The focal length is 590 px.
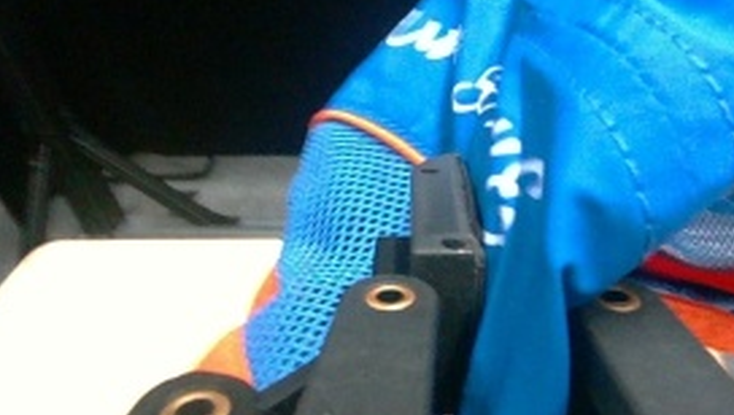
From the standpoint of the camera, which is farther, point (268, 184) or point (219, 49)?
point (268, 184)

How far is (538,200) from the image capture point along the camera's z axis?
72mm

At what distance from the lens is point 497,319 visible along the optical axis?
0.239 feet

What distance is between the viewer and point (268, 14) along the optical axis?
52.17 inches

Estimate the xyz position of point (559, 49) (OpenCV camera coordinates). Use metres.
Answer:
(0.030, -0.025, 0.089)

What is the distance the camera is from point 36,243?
1.434m

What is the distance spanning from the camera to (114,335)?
0.495 metres

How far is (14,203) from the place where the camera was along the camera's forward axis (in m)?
1.482

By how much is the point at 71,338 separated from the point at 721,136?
53.1 centimetres

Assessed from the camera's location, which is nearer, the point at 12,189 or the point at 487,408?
the point at 487,408

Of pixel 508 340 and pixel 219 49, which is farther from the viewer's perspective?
pixel 219 49

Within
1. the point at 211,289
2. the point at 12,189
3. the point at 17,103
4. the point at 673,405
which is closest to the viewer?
the point at 673,405

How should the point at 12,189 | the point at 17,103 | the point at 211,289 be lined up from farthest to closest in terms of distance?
the point at 12,189
the point at 17,103
the point at 211,289

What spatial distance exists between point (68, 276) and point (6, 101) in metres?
0.988

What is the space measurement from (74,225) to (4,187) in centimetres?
21.8

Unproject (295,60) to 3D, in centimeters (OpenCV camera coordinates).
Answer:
(-16.5, -34.7, 138.8)

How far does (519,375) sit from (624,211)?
2.3 cm

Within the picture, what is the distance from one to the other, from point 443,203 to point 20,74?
1453 mm

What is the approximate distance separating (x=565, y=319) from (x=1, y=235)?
1.921 m

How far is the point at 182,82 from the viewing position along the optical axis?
1.484 m

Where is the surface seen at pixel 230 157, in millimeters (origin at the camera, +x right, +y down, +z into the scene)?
(-399, -149, 1774)

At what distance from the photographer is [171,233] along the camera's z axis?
1.558m

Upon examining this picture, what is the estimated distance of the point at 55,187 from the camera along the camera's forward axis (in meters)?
1.485
